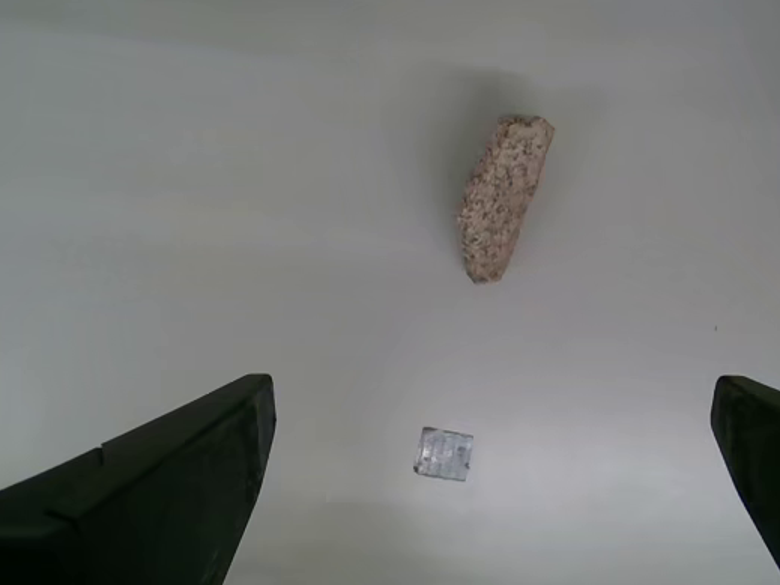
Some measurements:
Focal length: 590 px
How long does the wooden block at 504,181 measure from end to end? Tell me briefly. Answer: The actual length of the wooden block at 504,181 is close to 6.6 cm.
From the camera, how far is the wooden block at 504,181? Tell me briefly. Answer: From the lens, the wooden block at 504,181 is about 21.8 cm away.
